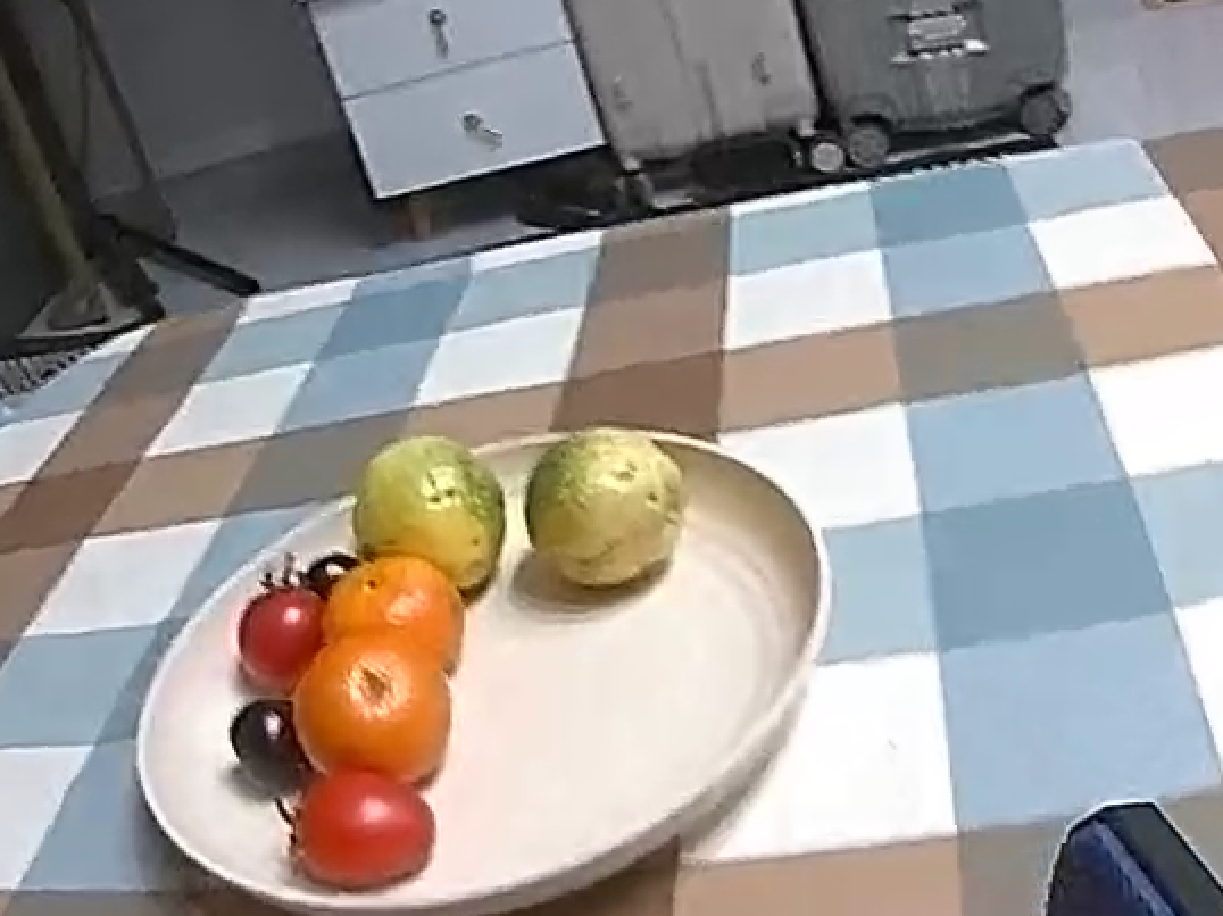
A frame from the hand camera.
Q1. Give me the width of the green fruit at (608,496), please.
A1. 4.6 centimetres

